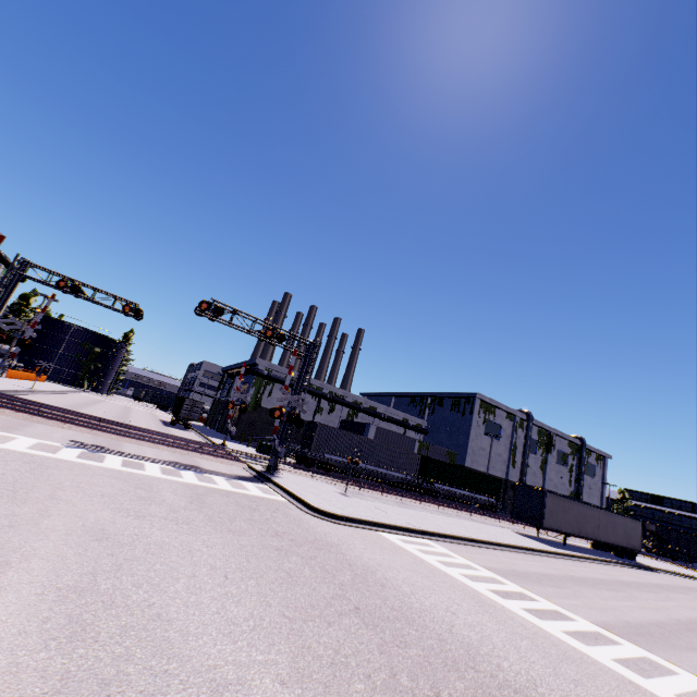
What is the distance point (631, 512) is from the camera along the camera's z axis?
64.9 metres

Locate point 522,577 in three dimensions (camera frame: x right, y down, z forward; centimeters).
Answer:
(649, 856, 1302)

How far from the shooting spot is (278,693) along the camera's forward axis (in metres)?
3.84

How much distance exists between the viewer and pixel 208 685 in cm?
367

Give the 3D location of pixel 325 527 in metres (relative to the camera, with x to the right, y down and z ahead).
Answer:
(-0.82, 6.25, 12.16)

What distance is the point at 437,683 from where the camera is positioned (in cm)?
486

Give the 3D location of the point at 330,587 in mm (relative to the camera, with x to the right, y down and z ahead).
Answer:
(-367, 4885, 7121)

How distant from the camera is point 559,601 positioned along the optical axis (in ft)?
36.3

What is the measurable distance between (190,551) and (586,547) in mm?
38314

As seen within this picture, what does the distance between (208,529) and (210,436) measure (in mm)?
32846

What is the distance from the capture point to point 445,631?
260 inches

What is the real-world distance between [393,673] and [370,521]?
32.8ft

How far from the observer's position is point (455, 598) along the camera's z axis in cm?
862

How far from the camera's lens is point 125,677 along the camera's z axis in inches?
136

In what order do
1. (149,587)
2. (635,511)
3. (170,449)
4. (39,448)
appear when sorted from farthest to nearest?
(635,511)
(170,449)
(39,448)
(149,587)

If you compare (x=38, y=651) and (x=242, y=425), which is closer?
(x=38, y=651)

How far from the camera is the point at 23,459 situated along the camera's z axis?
10.1m

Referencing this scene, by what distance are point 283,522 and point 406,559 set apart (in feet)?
13.4

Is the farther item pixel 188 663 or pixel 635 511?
pixel 635 511

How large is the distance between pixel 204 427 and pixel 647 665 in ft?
183

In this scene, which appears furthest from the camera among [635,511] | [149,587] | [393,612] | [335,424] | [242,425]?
[635,511]

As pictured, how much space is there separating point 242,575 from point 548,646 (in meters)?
6.50

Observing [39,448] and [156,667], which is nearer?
[156,667]
